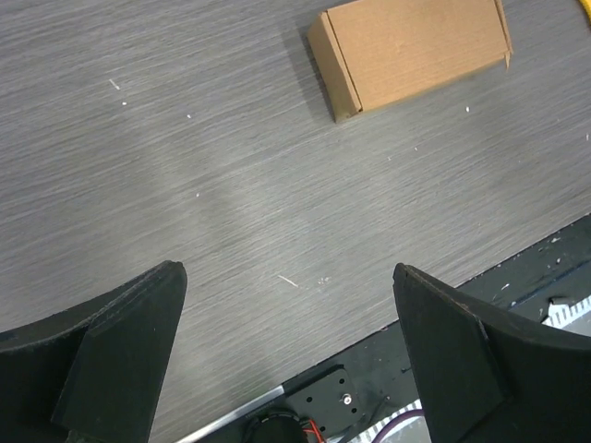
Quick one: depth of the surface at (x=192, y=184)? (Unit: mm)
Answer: 342 millimeters.
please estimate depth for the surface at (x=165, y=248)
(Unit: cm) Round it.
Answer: 34 centimeters.
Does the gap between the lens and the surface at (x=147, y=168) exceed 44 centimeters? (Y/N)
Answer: N.
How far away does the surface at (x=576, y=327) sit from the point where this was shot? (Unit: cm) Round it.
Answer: 49 centimeters.
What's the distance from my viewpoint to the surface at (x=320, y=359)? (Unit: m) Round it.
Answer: 0.40 meters.
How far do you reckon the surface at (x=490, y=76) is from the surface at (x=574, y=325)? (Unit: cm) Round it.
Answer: 35 centimeters.
